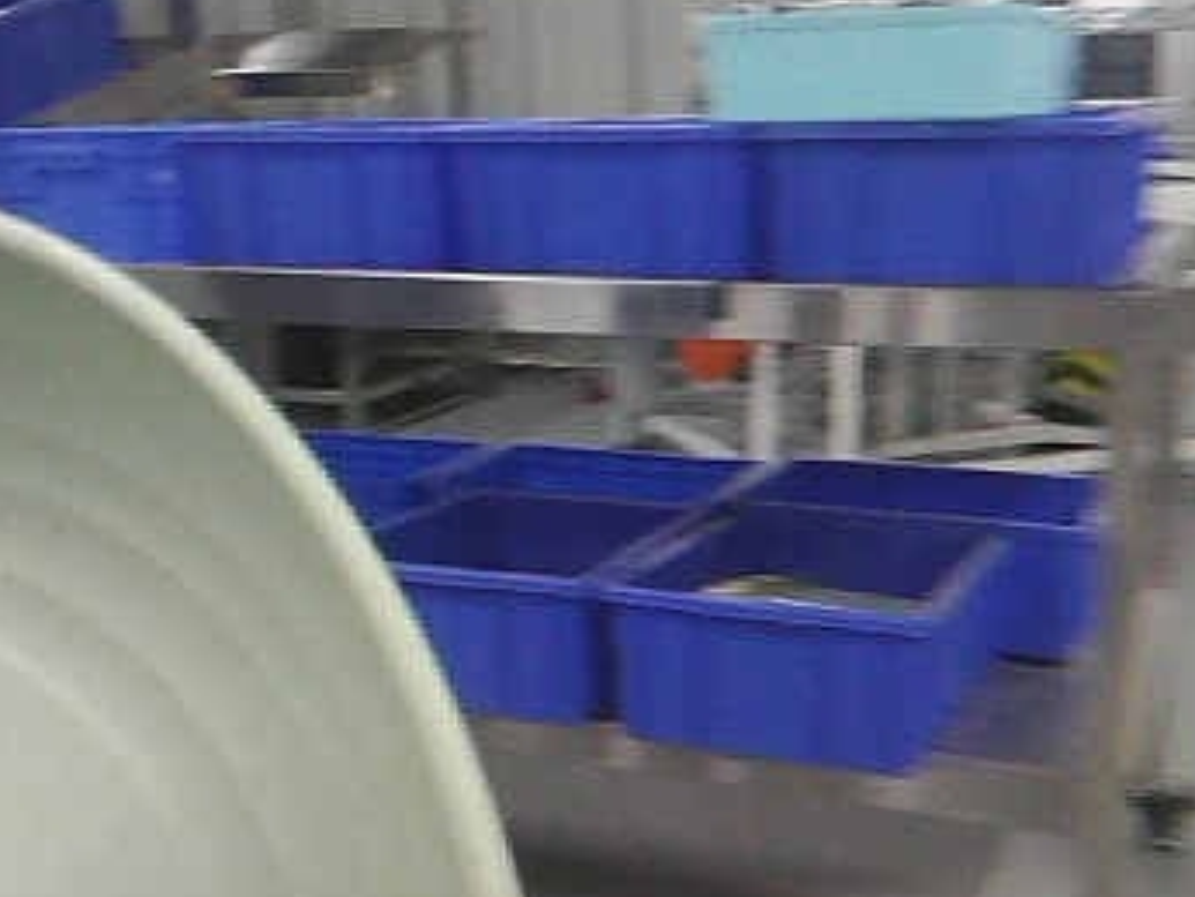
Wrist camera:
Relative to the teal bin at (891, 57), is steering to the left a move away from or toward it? Away from
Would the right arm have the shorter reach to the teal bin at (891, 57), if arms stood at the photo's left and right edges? Yes
